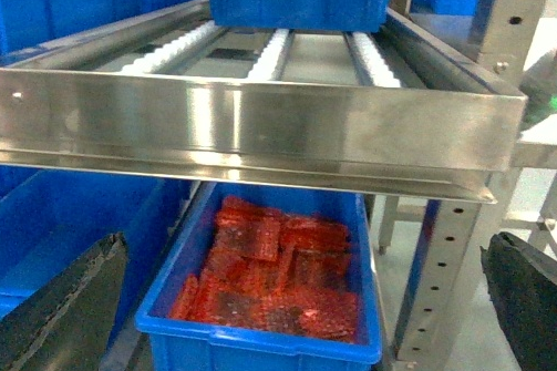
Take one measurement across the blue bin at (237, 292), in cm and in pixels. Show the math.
True size ~ 35.4 cm
Edges: (147, 292), (374, 292)
Apparent size = 374 - 147 = 227 px
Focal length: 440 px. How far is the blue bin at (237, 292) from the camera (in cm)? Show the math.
Depth = focal length * true size / apparent size = 440 * 35.4 / 227 = 68.6 cm
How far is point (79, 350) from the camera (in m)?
0.077
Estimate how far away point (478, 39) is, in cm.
47.0
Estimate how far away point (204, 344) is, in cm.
63.4
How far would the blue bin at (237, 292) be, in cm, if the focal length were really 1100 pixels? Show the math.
Depth = focal length * true size / apparent size = 1100 * 35.4 / 227 = 171.5 cm
